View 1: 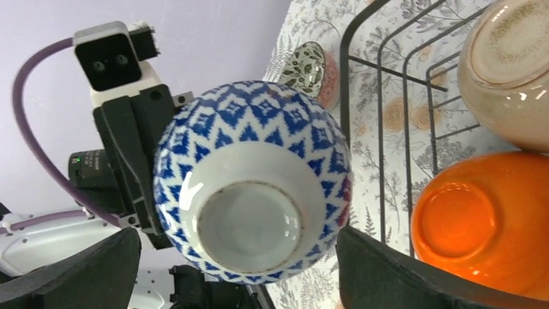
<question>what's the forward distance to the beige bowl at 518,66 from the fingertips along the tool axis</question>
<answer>10.1 cm</answer>
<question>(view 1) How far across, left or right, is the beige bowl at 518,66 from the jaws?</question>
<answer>16.2 cm right</answer>
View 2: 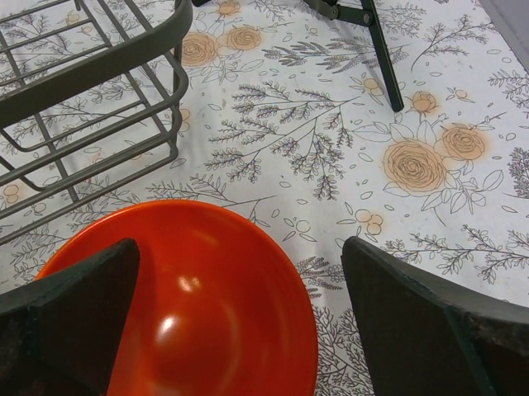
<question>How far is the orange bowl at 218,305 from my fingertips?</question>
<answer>3.7 cm</answer>
